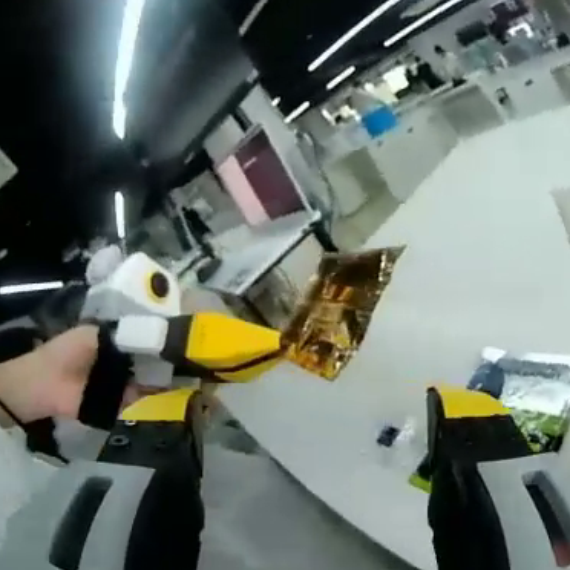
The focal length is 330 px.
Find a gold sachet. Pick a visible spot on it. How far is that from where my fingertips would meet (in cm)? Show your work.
Where the fingertips would meet: pixel (340, 382), depth ≈ 12.8 cm
Gold sachet: pixel (324, 333), depth ≈ 13.8 cm
Forward = object depth − fingertip depth = 13.8 − 12.8 = 1.0 cm
Right of the fingertips ≈ -0.7 cm
Down from the fingertips ≈ -1.9 cm
Straight-line distance = √(forward² + right² + down²) = √(1.0² + (-0.7)² + (-1.9)²) = 2.3 cm
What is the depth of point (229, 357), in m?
0.156
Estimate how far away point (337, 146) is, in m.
3.574
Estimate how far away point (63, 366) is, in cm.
18.2
